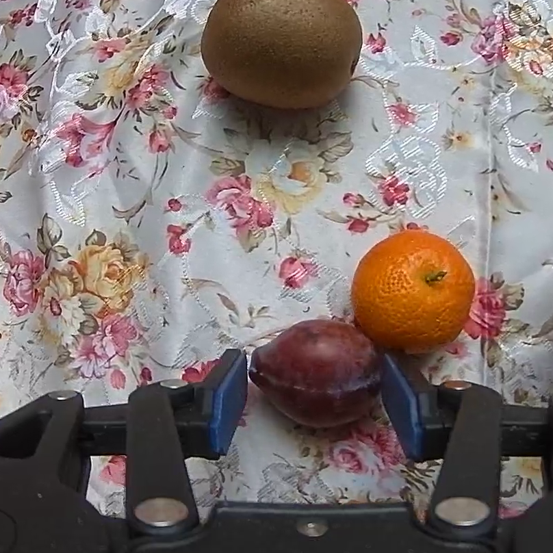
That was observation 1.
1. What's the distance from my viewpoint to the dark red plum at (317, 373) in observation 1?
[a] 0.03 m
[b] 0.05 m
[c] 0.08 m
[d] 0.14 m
d
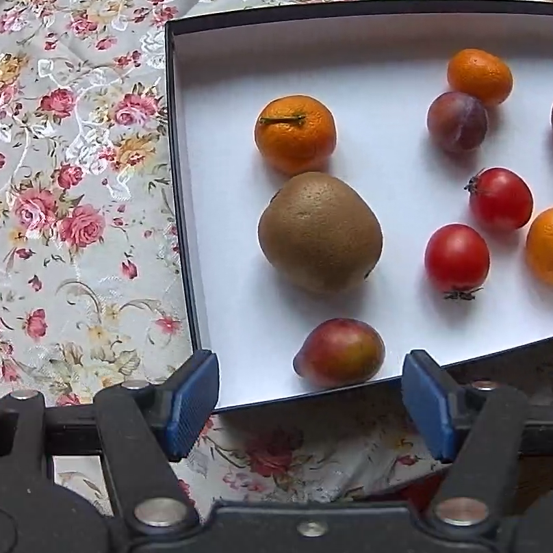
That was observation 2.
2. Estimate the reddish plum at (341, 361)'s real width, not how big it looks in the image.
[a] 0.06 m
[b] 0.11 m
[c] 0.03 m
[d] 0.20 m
c
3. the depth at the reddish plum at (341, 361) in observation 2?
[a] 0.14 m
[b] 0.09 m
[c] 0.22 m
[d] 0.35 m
c
